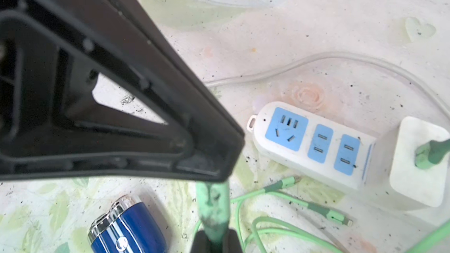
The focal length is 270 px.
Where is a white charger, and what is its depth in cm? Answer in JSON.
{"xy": [418, 162], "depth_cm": 18.1}
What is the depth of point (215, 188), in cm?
8.6
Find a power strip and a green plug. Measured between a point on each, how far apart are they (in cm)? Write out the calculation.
Power strip: pixel (312, 146), depth ≈ 25.2 cm
Green plug: pixel (212, 207), depth ≈ 8.7 cm
Difference across the image ≈ 9.3 cm
Depth difference = 25.2 - 8.7 = 16.5 cm
Total distance = sqrt(difference across the image^2 + depth difference^2) = sqrt(9.3^2 + 16.5^2) = 18.9 cm
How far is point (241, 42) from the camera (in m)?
0.351
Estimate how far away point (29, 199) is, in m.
0.299
